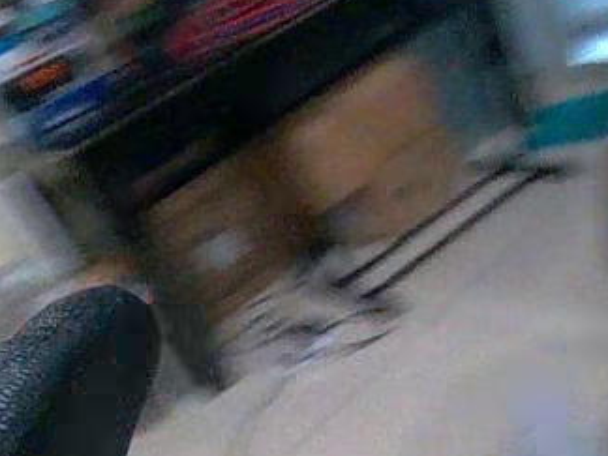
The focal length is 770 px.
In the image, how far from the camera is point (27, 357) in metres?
0.07

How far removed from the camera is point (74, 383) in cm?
7.3

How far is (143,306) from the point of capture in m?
0.11

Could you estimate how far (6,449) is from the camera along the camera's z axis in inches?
2.62

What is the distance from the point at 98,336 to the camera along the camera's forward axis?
83mm
